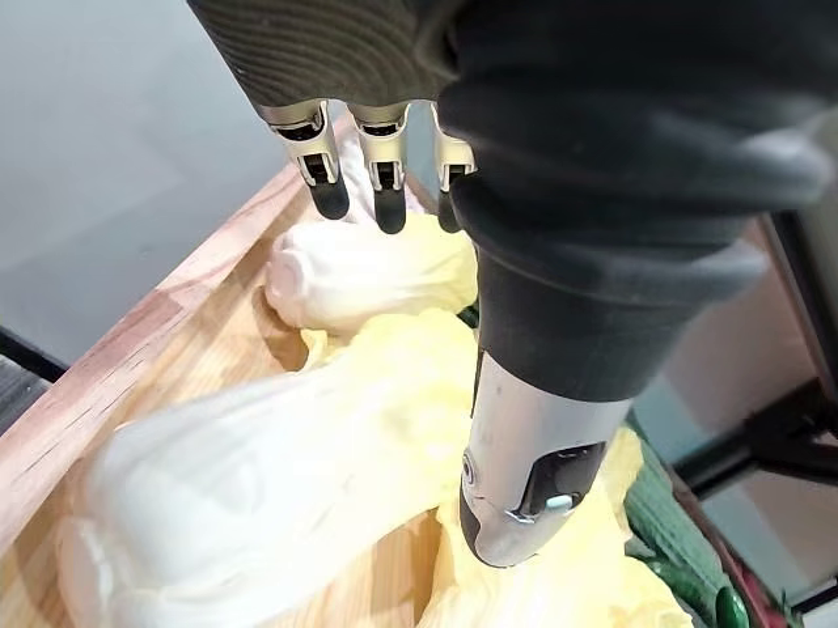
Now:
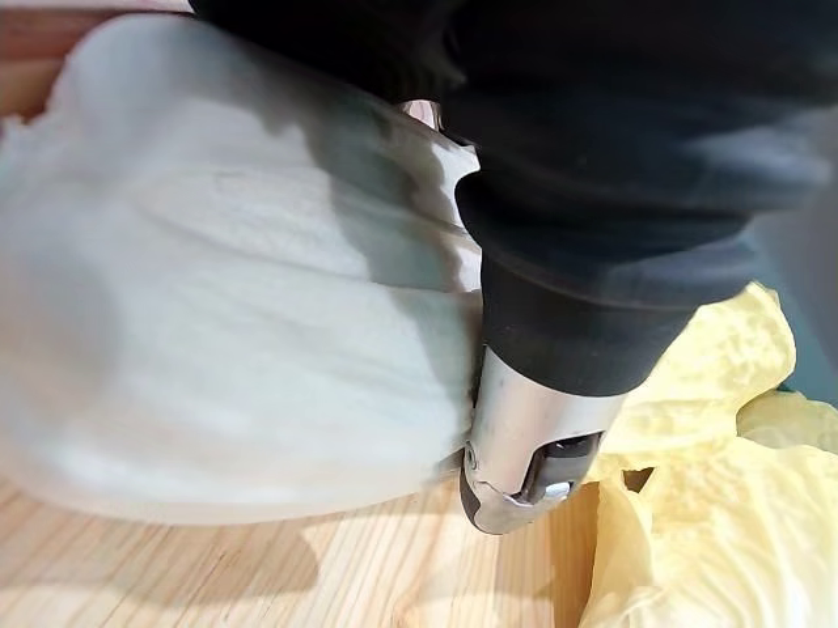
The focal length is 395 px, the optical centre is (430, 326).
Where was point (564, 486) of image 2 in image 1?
on the gripper
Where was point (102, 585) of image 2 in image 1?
out of view
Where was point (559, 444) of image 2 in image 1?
on the gripper
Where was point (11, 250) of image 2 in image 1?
out of view
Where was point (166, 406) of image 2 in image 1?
out of view
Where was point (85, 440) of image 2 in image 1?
out of view
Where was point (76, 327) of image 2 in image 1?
out of view
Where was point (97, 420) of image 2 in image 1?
out of view
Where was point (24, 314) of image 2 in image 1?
out of view
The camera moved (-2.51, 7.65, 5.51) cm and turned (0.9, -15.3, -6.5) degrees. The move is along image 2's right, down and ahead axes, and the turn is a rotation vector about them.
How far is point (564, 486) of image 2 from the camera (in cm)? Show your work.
In image 1: it moves with the camera, so can't triangulate
Depth ≈ 7.4 cm
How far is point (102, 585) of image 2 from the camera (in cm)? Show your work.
In image 1: out of view, so can't triangulate
Depth ≈ 10.5 cm
